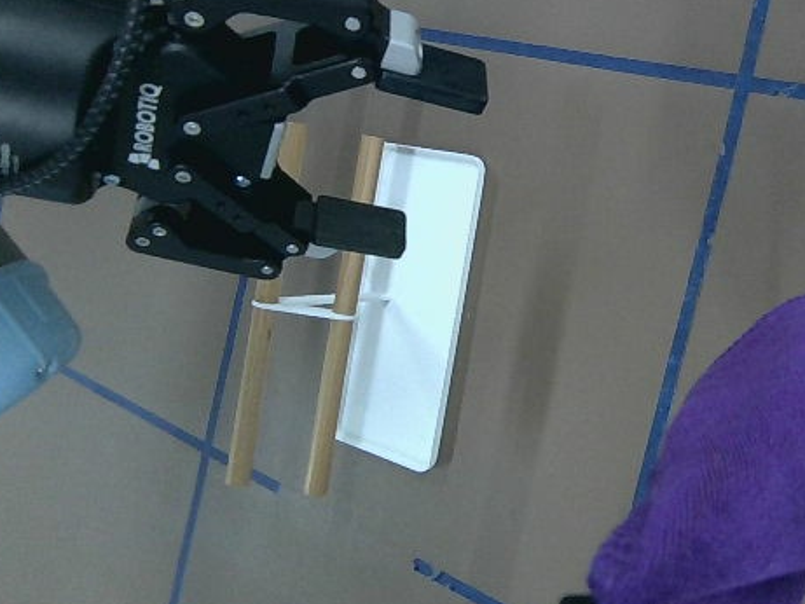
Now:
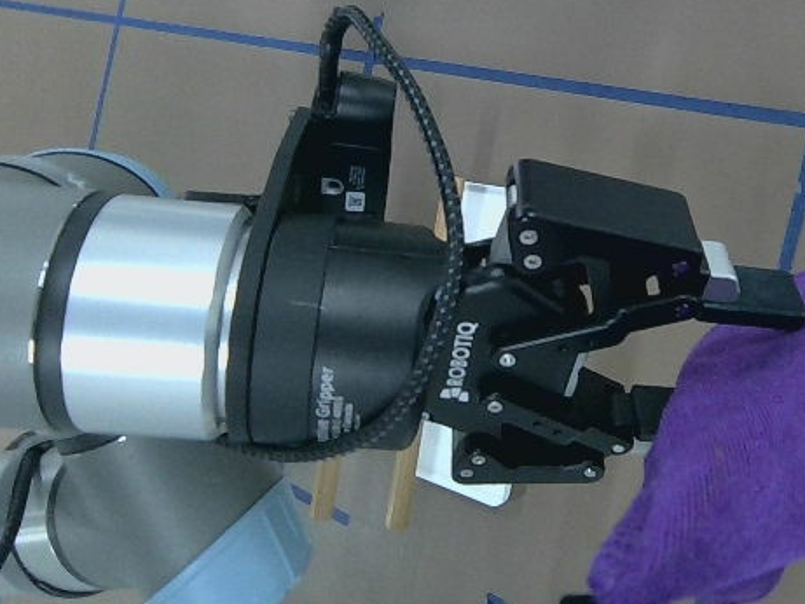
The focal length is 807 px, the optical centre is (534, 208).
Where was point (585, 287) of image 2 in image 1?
moved
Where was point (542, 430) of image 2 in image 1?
moved
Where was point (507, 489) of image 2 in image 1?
[433, 455]
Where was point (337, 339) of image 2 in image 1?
moved
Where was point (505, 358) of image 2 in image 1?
moved
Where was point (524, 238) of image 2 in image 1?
moved
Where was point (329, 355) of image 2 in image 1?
moved
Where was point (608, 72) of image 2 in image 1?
[537, 31]
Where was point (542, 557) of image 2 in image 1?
[467, 522]
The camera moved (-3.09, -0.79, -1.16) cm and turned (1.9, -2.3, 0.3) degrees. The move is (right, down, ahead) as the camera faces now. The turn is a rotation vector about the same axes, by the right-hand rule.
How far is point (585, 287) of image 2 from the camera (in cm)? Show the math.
Same point in image 1: it moved, so can't triangulate
Estimated depth ≈ 26.4 cm
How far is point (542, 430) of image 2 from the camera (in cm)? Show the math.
Same point in image 1: it moved, so can't triangulate
Estimated depth ≈ 28.2 cm
